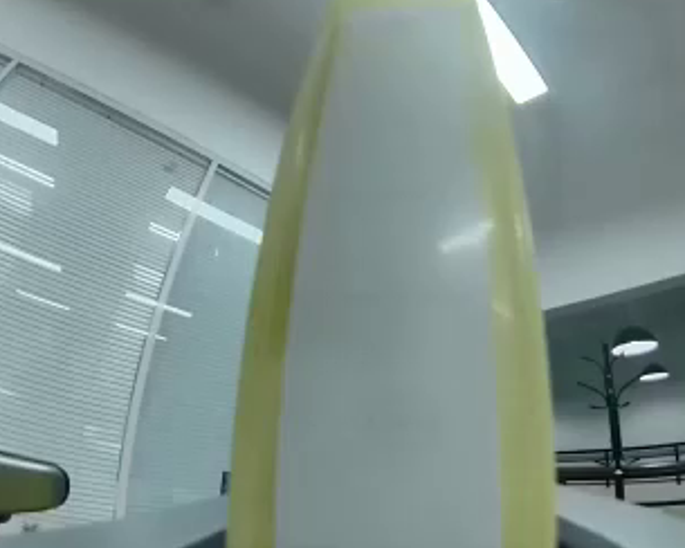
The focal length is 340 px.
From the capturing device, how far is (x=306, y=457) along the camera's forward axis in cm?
5.8

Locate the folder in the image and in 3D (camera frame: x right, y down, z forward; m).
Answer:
[389, 342], at (0.009, 0.013, 0.064)

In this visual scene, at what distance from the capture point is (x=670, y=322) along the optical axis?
2.424m

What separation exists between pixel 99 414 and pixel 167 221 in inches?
32.94

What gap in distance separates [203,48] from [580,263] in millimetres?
2906

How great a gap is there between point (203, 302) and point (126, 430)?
1.994 feet

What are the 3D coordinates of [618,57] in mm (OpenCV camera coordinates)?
(1987, -1720, 1827)

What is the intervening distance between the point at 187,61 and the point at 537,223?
276.7cm

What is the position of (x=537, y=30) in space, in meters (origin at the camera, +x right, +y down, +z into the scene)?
(1.302, -1.783, 1.899)

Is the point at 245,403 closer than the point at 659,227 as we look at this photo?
Yes

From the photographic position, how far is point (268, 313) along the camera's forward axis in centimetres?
6.9

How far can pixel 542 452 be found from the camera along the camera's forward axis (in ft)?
0.173

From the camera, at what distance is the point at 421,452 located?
0.056m

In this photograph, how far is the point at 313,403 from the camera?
0.203 feet

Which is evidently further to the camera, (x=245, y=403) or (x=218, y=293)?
(x=218, y=293)

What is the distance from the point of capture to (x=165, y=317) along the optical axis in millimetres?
1351

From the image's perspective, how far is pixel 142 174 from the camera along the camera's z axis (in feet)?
4.777

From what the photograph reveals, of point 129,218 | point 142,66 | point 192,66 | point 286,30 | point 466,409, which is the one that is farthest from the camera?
point 286,30
